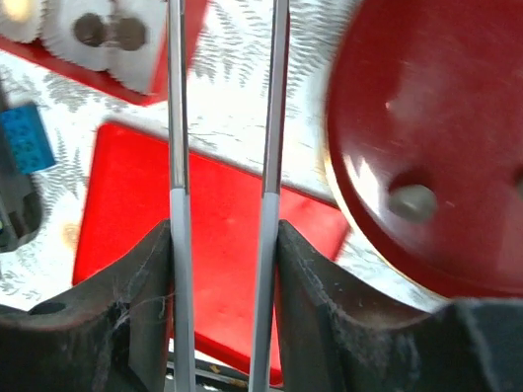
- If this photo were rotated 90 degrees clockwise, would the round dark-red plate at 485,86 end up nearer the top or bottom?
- bottom
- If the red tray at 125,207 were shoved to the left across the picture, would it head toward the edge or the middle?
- the edge
